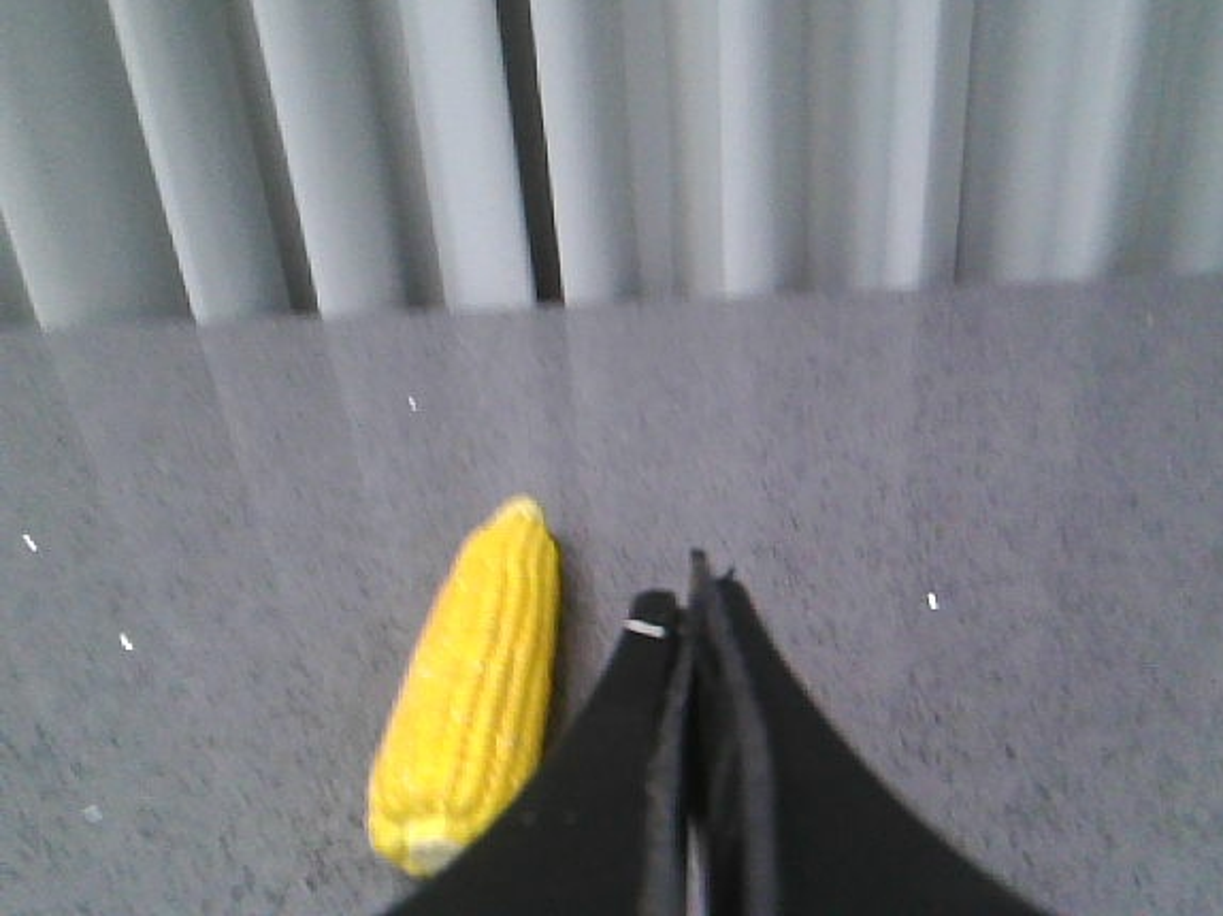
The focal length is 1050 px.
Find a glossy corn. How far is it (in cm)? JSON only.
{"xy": [461, 744], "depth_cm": 32.7}
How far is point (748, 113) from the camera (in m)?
0.688
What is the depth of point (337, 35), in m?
0.678
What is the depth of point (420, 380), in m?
0.644
